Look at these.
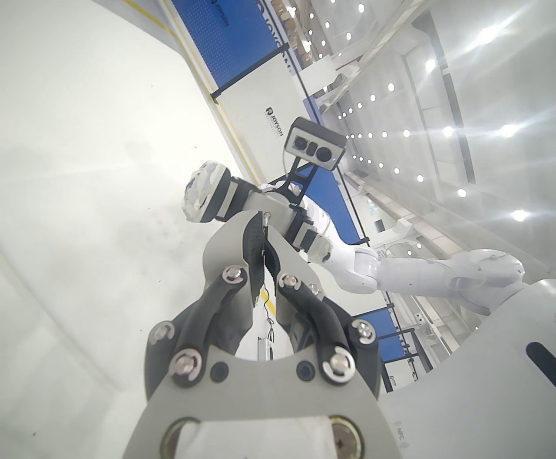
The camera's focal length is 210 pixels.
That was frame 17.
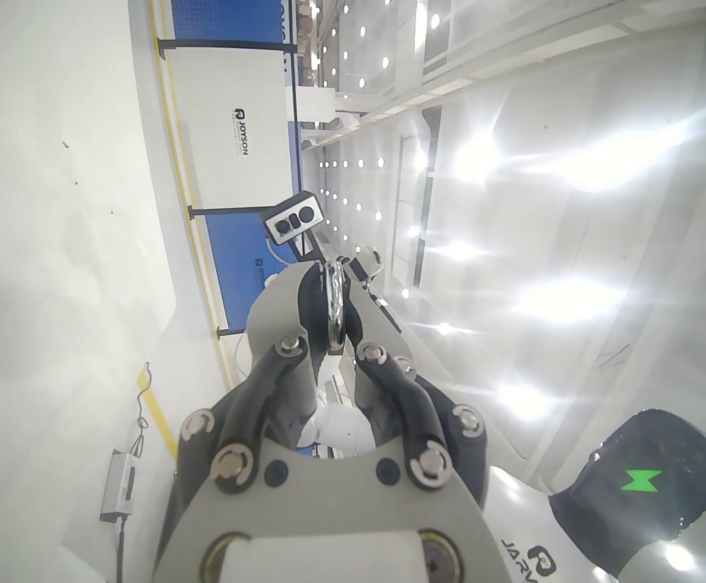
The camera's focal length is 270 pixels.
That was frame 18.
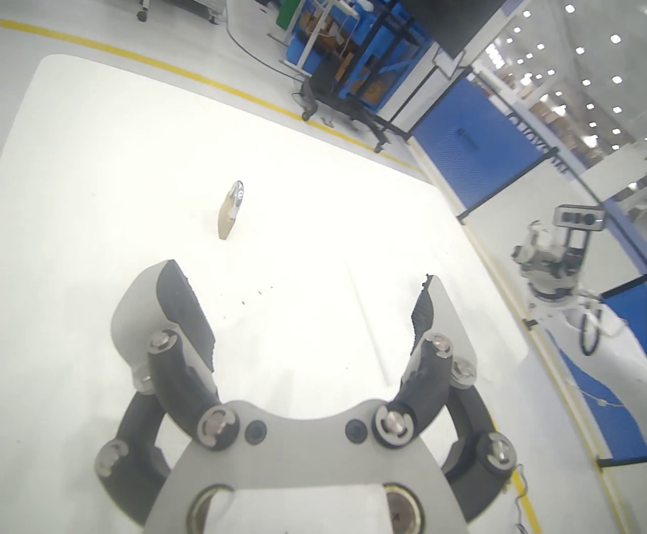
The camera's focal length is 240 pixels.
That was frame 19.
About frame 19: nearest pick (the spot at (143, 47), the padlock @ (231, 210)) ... padlock @ (231, 210)
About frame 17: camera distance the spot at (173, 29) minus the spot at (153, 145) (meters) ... 2.19
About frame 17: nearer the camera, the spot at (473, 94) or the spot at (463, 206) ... spot at (473, 94)
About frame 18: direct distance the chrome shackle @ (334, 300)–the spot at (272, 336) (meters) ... 0.03
